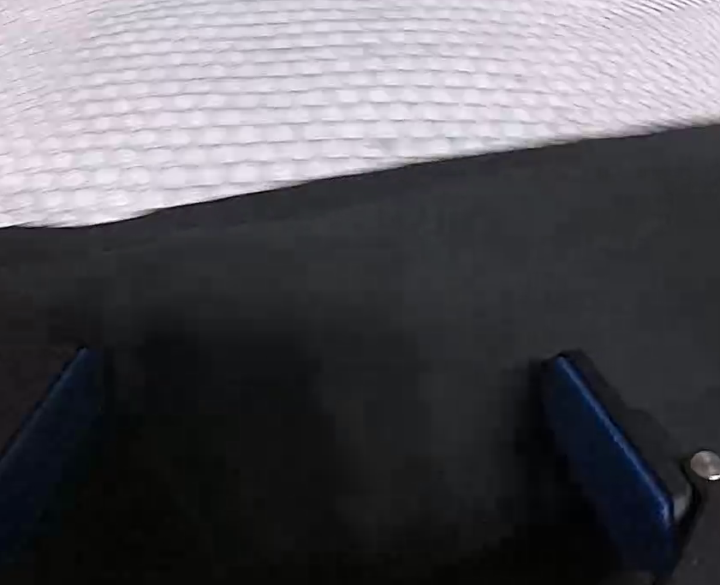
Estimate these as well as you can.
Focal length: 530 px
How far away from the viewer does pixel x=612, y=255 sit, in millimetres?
148 mm
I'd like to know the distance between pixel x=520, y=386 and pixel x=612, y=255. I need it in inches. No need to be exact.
2 in
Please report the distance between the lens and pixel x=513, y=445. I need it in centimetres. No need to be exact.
12 cm
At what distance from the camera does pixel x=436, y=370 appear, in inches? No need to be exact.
5 in
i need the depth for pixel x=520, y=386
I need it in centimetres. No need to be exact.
13 cm
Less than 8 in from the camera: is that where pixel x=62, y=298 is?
yes
